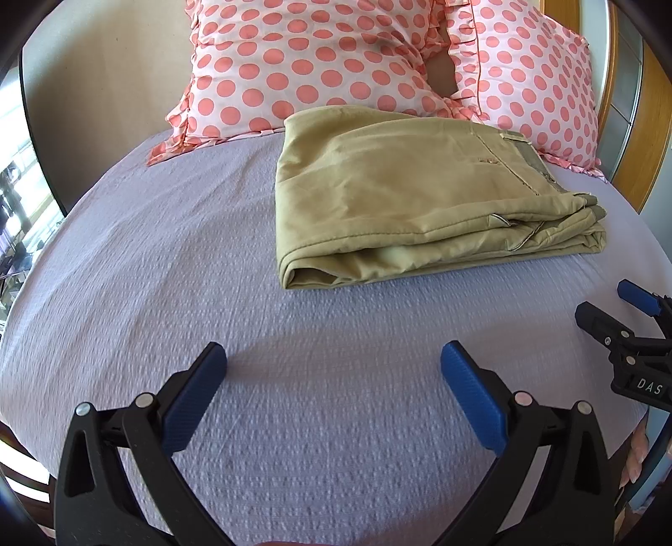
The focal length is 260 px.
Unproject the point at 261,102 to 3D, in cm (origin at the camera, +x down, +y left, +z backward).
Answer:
(-22.4, 9.6, -27.2)

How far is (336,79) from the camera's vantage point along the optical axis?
0.27 meters

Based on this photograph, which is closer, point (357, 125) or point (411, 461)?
point (411, 461)

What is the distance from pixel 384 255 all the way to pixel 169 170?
285mm

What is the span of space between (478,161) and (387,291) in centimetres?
18.8

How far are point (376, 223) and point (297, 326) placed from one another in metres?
0.06

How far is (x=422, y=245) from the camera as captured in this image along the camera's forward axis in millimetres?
126

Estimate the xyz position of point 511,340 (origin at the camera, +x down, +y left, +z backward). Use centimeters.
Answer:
(3.7, -9.8, -11.6)

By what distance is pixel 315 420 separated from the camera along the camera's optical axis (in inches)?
3.76

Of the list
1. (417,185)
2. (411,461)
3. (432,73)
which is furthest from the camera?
(432,73)

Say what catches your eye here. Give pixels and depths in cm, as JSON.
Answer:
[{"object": "folded pants", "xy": [403, 198], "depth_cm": 15.6}]

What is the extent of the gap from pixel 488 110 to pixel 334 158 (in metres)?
0.34

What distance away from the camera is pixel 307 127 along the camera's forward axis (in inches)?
8.60

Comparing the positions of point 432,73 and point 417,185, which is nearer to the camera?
point 417,185

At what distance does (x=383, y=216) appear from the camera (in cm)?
13.6

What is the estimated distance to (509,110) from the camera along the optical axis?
0.958 ft

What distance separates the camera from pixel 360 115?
0.24 metres

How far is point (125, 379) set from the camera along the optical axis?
0.10 m
